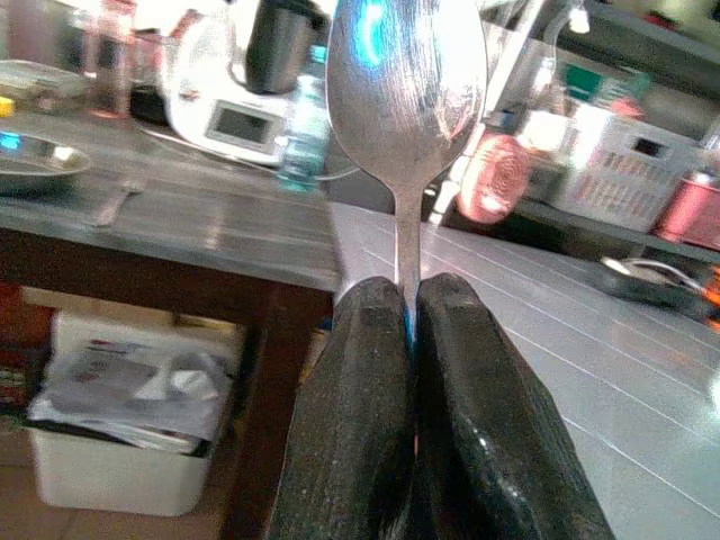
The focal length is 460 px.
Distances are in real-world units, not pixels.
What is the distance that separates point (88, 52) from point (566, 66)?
96.6cm

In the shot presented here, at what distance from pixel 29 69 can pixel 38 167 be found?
1.336ft

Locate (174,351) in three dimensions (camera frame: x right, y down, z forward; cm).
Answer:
(-39.8, 19.0, 96.1)

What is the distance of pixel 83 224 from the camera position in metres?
0.433

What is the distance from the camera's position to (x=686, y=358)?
556mm

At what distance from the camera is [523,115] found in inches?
39.45

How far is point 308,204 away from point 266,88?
0.267m

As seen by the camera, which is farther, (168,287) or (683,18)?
(683,18)

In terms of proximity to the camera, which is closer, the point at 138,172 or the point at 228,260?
the point at 228,260

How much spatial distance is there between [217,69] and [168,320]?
0.536 m

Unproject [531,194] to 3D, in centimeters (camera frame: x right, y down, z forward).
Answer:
(32.5, -13.1, 87.5)

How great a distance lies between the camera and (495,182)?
76.1 centimetres

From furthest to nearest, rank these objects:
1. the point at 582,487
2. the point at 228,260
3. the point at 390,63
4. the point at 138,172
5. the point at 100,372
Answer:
the point at 100,372
the point at 138,172
the point at 228,260
the point at 390,63
the point at 582,487

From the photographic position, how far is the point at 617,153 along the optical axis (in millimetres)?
829

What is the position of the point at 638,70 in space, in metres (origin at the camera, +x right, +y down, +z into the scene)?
(0.626, -0.435, 1.034)

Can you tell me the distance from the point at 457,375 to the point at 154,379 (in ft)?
3.074

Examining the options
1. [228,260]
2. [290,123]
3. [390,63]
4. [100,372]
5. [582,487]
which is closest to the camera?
[582,487]

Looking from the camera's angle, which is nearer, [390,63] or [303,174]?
[390,63]

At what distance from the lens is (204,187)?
2.098 ft

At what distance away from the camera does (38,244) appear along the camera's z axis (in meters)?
0.432

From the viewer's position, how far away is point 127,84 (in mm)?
878

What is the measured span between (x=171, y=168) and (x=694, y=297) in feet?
2.832

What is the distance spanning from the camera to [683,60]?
2.965ft
